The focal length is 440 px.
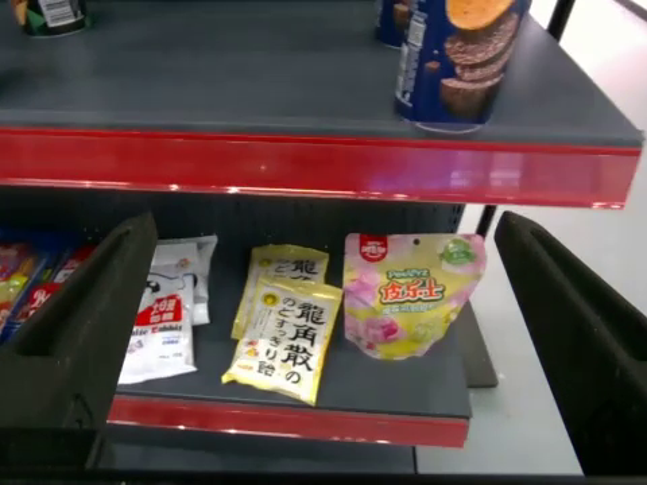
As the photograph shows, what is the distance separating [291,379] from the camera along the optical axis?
60.4cm

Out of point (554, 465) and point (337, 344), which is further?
point (554, 465)

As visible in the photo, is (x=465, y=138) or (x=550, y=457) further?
(x=550, y=457)

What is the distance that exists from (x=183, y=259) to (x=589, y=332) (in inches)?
26.54

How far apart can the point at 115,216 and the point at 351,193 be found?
60.6 cm

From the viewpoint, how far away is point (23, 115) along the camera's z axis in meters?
0.29

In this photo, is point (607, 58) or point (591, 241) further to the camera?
point (607, 58)

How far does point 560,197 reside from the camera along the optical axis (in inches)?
12.03

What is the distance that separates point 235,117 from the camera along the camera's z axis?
30.0 cm

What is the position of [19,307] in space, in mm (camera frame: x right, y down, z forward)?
(-479, 104, 668)

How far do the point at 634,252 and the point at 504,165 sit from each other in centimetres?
165.5

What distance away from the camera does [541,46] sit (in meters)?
0.41

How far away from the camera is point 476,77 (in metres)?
0.27

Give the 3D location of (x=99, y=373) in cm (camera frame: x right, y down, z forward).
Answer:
(-4.6, 2.7, 8.9)

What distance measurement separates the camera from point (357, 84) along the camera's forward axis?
0.34 metres

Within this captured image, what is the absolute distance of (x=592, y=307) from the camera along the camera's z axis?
97mm

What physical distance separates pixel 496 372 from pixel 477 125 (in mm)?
1095
